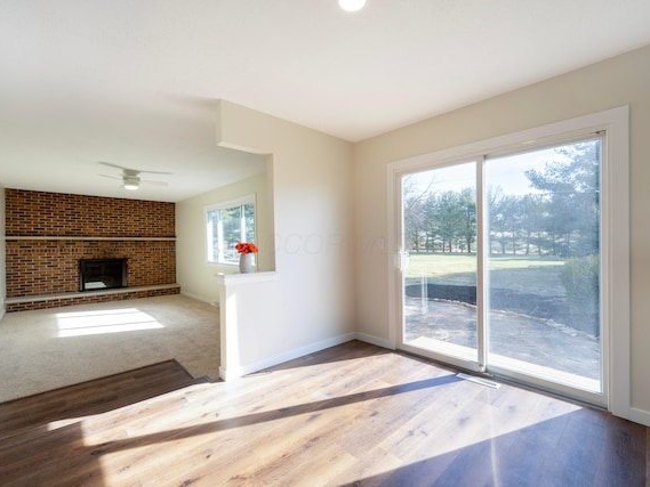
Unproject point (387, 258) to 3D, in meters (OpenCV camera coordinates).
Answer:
(0.73, 0.17, 3.46)

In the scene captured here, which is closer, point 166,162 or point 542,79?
point 542,79

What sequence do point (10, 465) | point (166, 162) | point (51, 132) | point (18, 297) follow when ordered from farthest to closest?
1. point (18, 297)
2. point (166, 162)
3. point (51, 132)
4. point (10, 465)

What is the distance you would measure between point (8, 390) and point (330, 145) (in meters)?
3.91

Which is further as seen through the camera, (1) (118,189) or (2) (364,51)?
(1) (118,189)

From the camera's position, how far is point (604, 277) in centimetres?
209

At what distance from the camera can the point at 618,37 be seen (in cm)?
181

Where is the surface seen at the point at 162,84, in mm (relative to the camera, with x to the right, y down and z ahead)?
(-1256, -1233, 2406)

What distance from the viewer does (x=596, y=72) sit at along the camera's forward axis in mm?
2082

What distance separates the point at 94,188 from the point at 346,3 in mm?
6971

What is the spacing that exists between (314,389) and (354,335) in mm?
1363

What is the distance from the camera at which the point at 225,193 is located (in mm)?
6200

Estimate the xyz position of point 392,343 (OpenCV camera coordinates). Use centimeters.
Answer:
(77, 114, 341)

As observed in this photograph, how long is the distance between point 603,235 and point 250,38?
273cm

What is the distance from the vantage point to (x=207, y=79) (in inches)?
92.1

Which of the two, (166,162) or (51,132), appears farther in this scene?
(166,162)

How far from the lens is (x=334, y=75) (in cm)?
229

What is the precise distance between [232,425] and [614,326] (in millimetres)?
2704

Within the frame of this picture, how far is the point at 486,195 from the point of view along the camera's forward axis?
2736 mm

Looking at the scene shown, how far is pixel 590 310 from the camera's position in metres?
2.20

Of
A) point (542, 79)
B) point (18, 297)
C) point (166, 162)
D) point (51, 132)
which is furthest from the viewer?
point (18, 297)

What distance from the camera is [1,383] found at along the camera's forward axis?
299 cm

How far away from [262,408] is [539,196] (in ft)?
9.05
